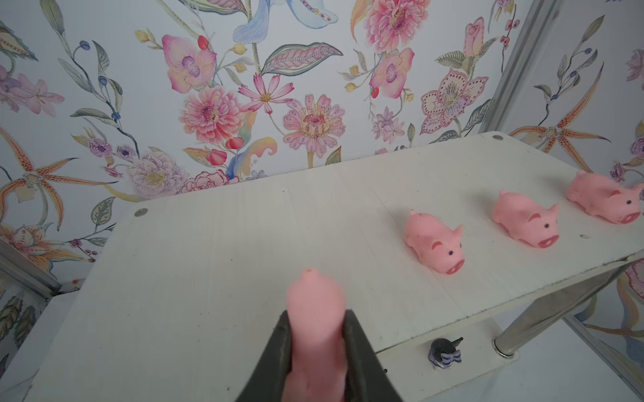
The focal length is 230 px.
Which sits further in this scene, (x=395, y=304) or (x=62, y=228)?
(x=62, y=228)

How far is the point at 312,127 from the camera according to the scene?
21.06 inches

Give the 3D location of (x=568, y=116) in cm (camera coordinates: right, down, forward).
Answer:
(52.3, -15.4, 47.2)

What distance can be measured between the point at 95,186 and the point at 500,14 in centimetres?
92.2

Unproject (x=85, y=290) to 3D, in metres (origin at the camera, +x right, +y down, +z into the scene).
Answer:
(-0.180, 0.069, 0.174)

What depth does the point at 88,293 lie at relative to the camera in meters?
0.171

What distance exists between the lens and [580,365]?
0.413 metres

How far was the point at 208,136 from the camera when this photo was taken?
0.485 metres

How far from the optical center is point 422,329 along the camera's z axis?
14.4 centimetres

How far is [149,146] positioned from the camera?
465 mm

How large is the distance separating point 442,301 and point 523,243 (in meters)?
0.097

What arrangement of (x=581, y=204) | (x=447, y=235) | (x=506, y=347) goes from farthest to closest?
1. (x=506, y=347)
2. (x=581, y=204)
3. (x=447, y=235)

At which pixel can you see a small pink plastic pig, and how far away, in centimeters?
[315, 299], 8.7 centimeters

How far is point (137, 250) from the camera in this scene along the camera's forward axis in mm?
201

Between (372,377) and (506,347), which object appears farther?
(506,347)

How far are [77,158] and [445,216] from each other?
641 mm

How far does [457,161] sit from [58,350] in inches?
15.44

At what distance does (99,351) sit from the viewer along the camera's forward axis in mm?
142
